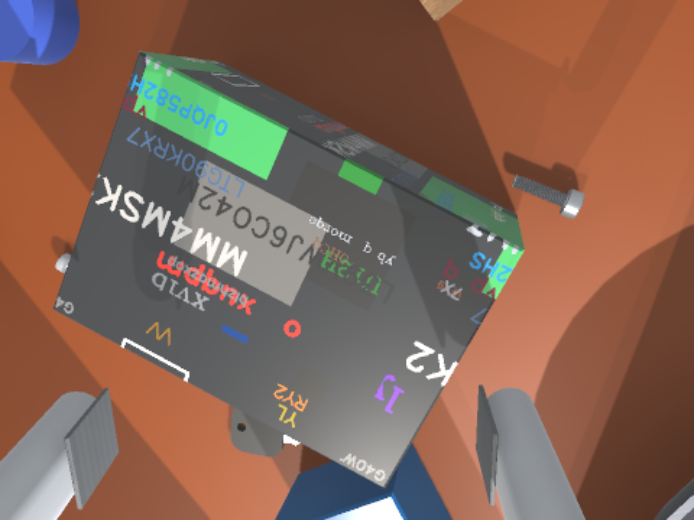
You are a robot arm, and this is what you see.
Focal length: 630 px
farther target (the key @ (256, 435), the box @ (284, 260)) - The key.
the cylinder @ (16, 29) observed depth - 8.6 inches.
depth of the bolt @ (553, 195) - 8.3 inches.
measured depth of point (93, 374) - 10.9 inches.
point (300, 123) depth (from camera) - 7.4 inches.
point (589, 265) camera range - 8.7 inches.
